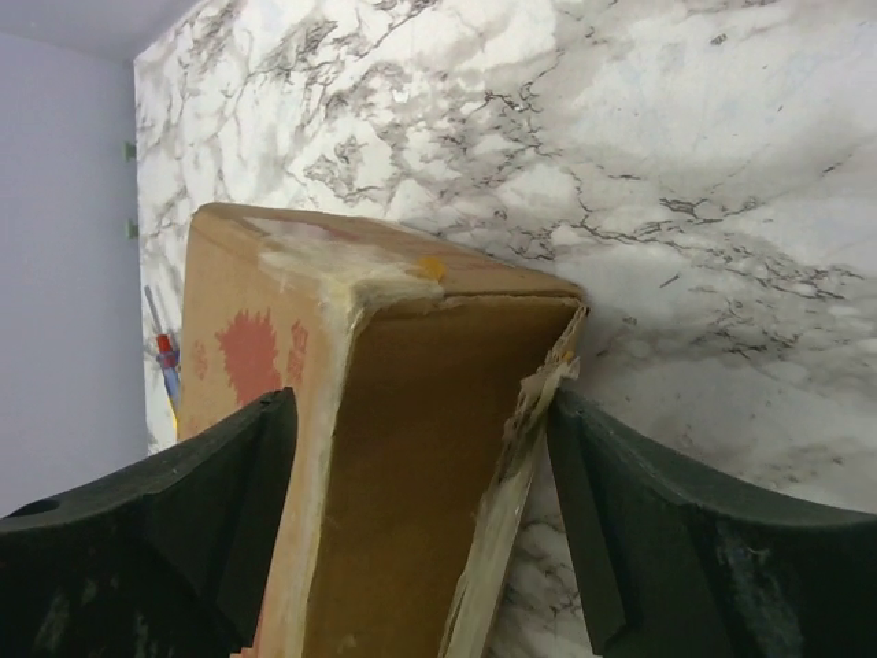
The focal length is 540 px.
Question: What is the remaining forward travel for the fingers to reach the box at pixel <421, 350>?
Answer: Approximately 2.3 cm.

